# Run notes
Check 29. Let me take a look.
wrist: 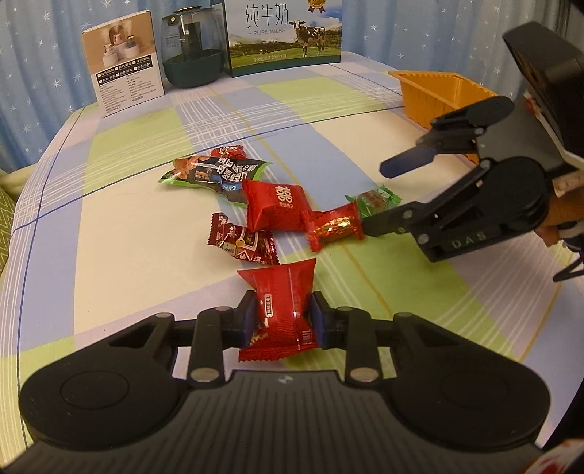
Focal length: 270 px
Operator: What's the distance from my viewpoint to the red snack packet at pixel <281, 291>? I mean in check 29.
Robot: Approx. 14.2 centimetres
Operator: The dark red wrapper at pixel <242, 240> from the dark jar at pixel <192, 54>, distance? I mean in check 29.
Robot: Approx. 44.7 centimetres
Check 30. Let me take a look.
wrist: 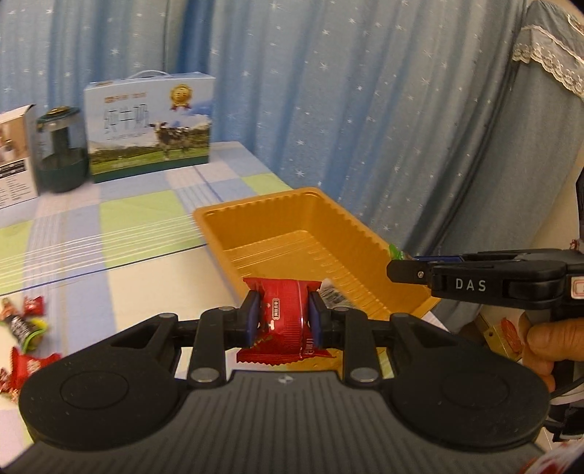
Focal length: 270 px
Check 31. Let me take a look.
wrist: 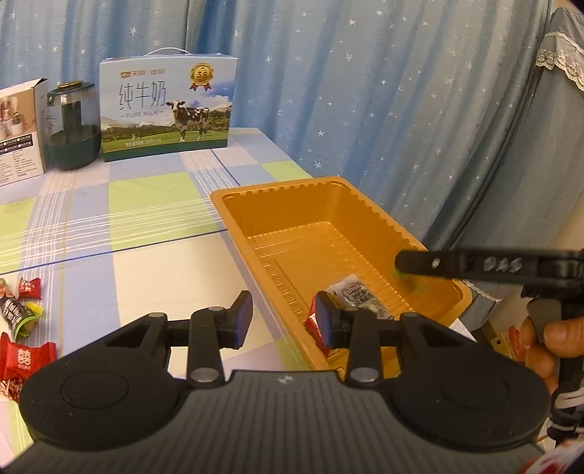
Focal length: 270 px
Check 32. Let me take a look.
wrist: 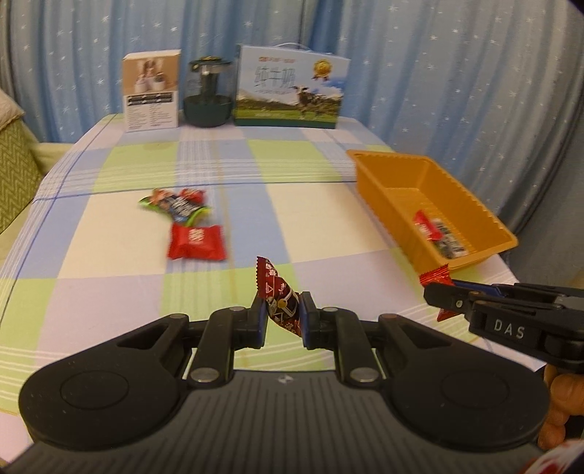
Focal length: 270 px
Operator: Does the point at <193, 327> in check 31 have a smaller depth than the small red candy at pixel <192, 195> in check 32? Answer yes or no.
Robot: Yes
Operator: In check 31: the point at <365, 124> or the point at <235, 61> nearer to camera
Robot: The point at <235, 61>
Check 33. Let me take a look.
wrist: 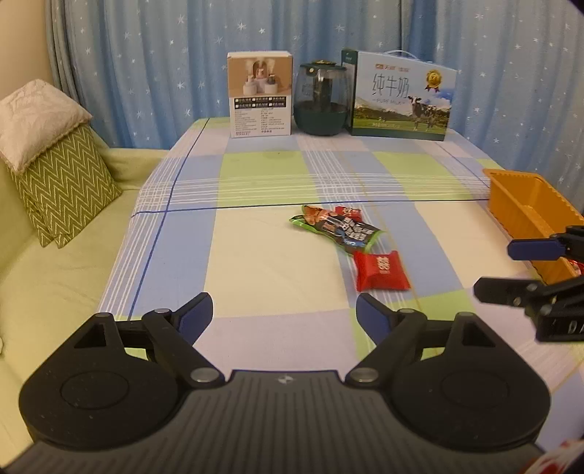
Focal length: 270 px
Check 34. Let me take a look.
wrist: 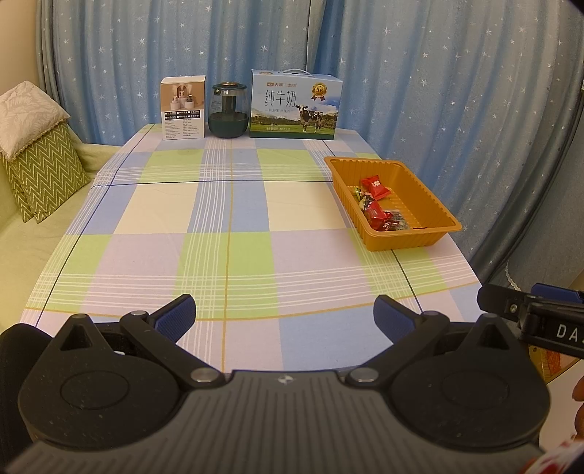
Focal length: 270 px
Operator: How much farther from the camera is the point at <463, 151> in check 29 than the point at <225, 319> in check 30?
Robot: 8.2 centimetres
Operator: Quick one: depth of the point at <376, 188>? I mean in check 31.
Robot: Approx. 107.7 centimetres
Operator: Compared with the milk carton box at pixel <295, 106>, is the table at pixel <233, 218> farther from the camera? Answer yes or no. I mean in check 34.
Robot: No
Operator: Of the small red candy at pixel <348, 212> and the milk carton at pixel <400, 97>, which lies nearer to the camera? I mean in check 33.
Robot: The small red candy
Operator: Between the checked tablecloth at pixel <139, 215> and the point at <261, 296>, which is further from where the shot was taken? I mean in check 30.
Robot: The checked tablecloth at pixel <139, 215>
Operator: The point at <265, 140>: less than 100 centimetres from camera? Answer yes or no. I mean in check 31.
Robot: Yes
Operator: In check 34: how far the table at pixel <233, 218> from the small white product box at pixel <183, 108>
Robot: Approx. 44.5 centimetres
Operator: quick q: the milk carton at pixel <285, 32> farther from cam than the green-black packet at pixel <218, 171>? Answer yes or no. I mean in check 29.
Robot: Yes
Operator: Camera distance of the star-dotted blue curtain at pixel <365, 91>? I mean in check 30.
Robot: Approx. 83.1 centimetres
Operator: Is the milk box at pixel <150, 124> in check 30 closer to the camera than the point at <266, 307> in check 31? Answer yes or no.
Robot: No
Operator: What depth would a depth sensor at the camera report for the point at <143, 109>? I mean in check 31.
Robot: Approx. 43.0 centimetres
